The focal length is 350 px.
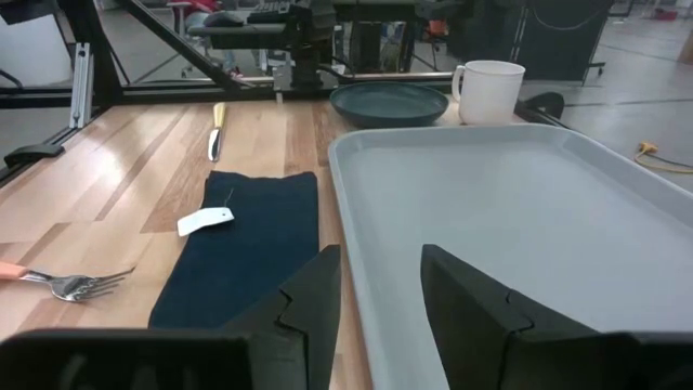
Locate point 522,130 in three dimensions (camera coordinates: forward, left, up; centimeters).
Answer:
(51.5, -25.5, 9.8)

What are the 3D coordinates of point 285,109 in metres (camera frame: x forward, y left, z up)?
(0.635, 0.114, 0.157)

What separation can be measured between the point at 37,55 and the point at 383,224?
4.098 metres

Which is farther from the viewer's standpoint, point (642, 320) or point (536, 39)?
point (536, 39)

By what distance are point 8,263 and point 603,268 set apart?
490 mm

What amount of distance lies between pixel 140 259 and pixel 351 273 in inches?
7.30

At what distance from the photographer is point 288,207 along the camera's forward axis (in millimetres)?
355

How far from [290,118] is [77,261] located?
14.88 inches

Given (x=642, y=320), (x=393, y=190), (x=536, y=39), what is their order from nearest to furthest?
(x=642, y=320), (x=393, y=190), (x=536, y=39)

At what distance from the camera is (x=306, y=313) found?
0.210ft

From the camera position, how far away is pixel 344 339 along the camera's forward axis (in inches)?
9.27

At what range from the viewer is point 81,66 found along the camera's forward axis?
0.583 meters

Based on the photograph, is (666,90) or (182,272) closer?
(182,272)

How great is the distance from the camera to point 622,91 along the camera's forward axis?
3.995 meters

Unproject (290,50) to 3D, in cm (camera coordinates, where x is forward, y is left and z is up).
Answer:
(65.1, 10.7, 27.2)

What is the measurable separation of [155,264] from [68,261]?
7.6cm

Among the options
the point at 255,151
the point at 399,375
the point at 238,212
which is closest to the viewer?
the point at 399,375

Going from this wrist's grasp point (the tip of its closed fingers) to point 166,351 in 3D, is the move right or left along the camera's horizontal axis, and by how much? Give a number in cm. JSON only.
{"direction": "left", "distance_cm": 2.9}

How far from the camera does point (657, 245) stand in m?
0.319

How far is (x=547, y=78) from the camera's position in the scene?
13.820ft

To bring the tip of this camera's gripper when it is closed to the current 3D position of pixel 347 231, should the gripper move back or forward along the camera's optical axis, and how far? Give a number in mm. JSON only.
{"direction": "forward", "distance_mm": 191}

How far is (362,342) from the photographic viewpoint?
23.4 centimetres

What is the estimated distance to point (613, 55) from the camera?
16.753ft

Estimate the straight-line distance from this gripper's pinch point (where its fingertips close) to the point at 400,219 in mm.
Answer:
247

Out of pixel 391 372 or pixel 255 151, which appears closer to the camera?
pixel 391 372

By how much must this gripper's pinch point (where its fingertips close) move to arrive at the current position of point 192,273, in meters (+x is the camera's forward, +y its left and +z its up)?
(0.170, 0.135, -0.042)

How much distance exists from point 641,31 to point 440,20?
22.078 feet
